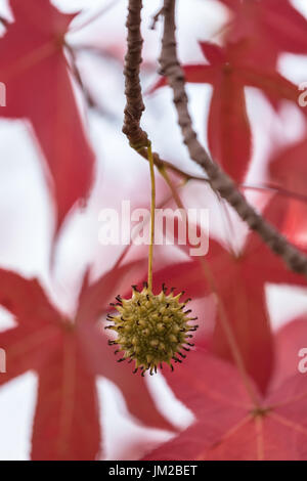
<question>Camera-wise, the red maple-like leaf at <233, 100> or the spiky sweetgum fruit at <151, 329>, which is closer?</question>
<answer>the spiky sweetgum fruit</answer>
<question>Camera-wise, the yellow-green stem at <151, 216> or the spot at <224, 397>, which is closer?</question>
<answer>the yellow-green stem at <151, 216></answer>
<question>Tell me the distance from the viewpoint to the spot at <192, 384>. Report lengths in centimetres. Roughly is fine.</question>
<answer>37 cm</answer>
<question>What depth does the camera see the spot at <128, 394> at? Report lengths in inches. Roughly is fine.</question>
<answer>15 in</answer>
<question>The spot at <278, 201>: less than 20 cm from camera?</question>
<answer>no</answer>
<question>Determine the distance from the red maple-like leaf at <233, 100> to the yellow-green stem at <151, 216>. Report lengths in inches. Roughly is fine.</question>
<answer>5 in</answer>
